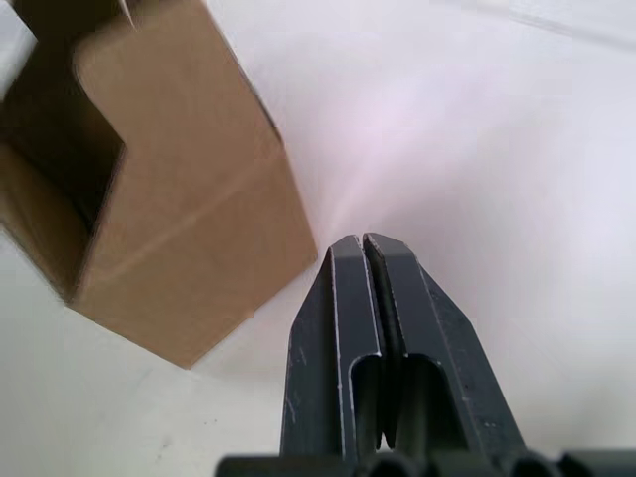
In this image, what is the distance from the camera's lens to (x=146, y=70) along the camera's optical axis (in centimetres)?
7.8

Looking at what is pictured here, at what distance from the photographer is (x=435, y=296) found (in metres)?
0.068

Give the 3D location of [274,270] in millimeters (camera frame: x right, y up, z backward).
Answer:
(-15, -13, -139)

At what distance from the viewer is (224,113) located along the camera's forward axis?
9.4cm

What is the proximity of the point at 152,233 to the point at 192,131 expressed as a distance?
2.8 centimetres

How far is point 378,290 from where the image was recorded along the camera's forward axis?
71 mm

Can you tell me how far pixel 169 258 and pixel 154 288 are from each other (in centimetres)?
1.1

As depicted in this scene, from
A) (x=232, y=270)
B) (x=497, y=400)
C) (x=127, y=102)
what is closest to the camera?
(x=497, y=400)

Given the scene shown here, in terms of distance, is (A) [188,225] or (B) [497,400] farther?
(A) [188,225]

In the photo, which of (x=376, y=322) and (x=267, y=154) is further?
(x=267, y=154)

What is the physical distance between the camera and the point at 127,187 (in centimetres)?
9.0

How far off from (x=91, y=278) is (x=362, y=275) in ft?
0.228

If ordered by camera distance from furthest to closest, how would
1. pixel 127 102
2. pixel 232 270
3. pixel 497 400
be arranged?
pixel 232 270
pixel 127 102
pixel 497 400

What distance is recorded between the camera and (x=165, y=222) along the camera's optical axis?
10.0 cm

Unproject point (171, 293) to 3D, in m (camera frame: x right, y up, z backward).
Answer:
(-0.043, -0.018, -0.117)

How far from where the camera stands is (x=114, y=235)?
0.096 meters

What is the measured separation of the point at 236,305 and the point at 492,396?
101 millimetres

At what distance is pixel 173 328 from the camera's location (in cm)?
12.9

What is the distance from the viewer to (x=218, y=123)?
0.094 m

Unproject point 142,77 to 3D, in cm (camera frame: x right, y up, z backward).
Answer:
(-3.5, 3.2, -7.8)

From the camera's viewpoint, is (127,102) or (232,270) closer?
(127,102)
